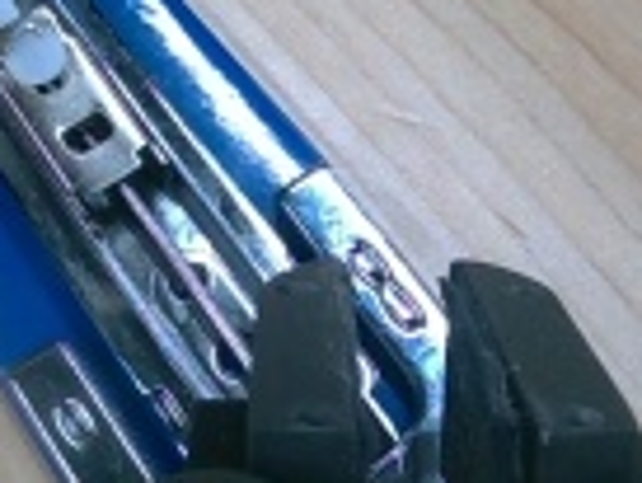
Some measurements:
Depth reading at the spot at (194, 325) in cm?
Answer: 13.9 centimeters
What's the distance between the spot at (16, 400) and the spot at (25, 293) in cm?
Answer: 1.6 centimeters
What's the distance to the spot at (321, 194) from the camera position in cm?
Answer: 14.8 centimeters
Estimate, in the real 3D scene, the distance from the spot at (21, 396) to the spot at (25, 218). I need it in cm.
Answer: 2.6 centimeters
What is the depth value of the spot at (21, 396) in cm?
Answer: 14.5 centimeters
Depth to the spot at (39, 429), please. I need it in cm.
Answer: 14.3 centimeters
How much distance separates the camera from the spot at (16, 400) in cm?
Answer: 14.6 centimeters
